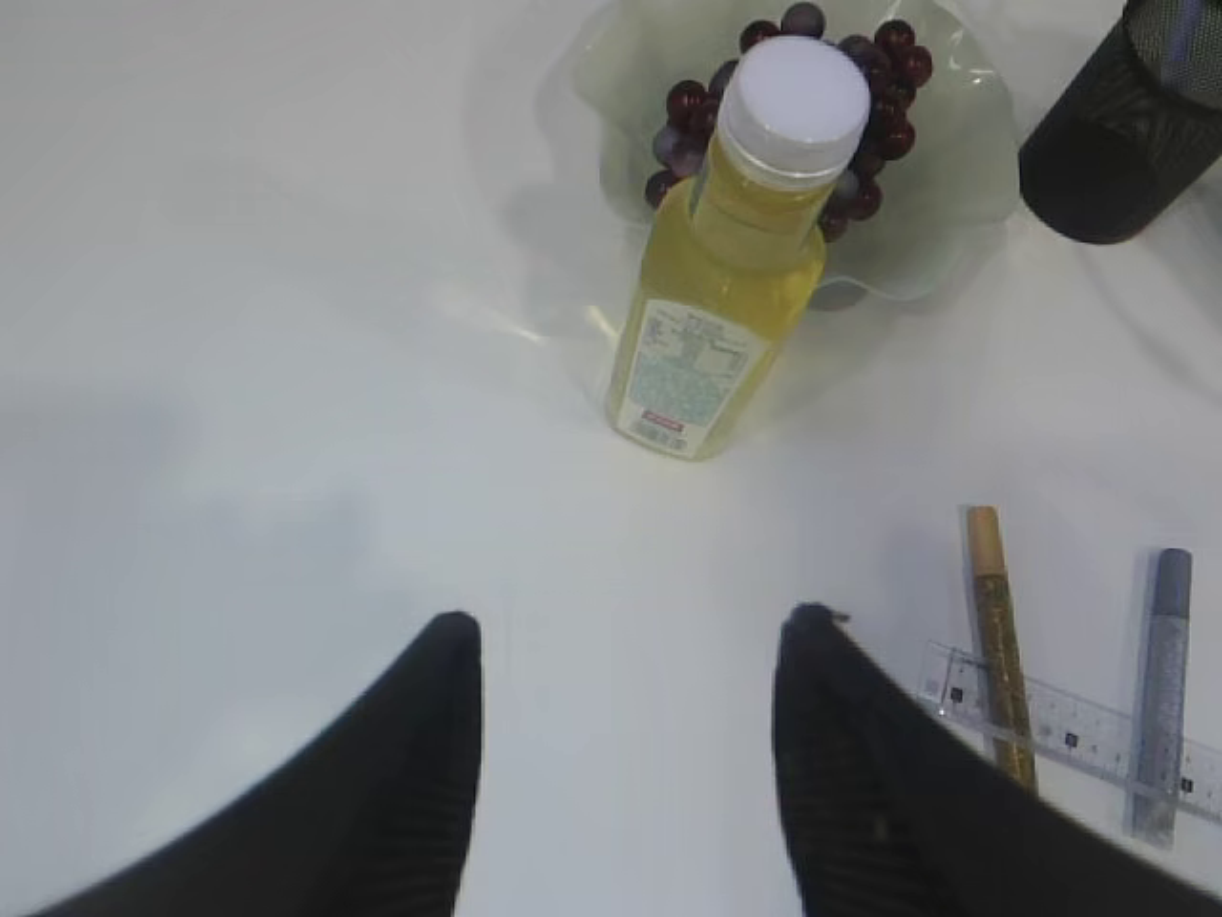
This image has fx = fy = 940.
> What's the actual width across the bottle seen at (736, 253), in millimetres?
59 millimetres.
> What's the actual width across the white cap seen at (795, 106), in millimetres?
39 millimetres.
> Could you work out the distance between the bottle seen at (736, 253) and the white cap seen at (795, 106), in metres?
0.054 metres.
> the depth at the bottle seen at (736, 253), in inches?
11.8 inches.
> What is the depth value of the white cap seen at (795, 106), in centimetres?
25.9 centimetres.
